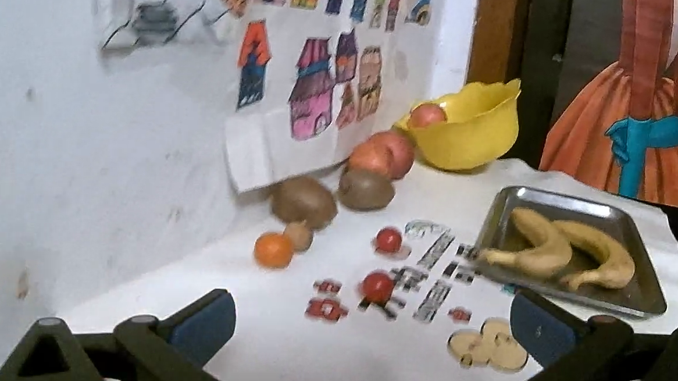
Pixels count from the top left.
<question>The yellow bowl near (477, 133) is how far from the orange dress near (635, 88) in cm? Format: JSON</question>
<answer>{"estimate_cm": 63.7}</answer>
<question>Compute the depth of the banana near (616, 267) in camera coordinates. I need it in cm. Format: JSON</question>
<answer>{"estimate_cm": 37.7}</answer>
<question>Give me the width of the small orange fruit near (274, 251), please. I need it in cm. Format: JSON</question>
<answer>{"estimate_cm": 3.4}</answer>
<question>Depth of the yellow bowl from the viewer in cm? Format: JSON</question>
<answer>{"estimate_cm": 62.8}</answer>
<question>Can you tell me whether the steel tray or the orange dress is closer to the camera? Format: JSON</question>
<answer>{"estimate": "steel tray"}</answer>
